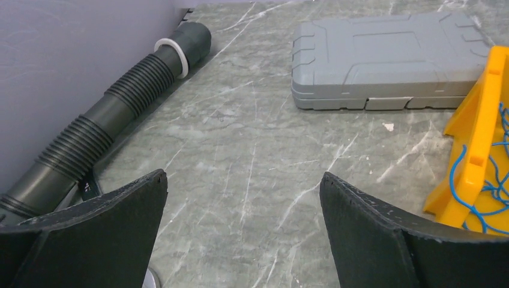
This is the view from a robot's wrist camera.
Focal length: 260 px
Operator: What is the fingertip distance to the yellow bin near [474, 125]? Report lengths in mm. Just the number.
Robot: 162
Operator: Sideways distance, fingertips to the grey case near [398, 62]? Report lengths in mm.
Robot: right: 150
Operator: For this image, determine the depth of the grey case near [398, 62]. Report lengths in mm. Just the number.
Robot: 259
